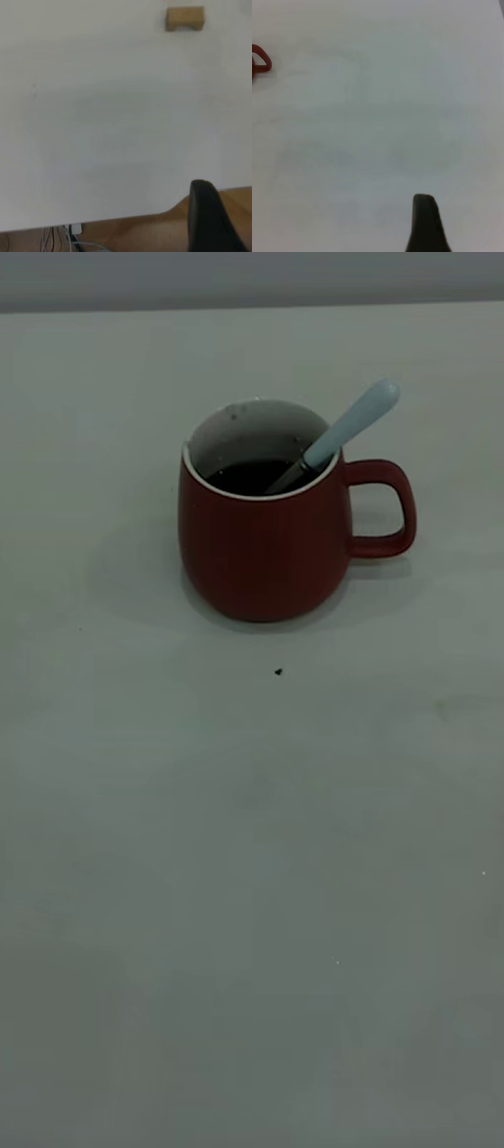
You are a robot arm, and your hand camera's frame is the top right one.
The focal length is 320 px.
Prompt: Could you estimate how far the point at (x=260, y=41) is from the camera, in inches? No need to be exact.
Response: 25 inches.

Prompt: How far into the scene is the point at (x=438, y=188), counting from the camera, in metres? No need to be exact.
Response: 0.50 metres.

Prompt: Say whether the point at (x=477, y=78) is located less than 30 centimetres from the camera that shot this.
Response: No.

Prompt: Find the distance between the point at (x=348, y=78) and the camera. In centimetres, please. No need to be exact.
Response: 60 centimetres.

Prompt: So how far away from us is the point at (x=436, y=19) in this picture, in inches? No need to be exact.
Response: 27 inches.

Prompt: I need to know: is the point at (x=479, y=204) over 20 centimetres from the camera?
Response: Yes.

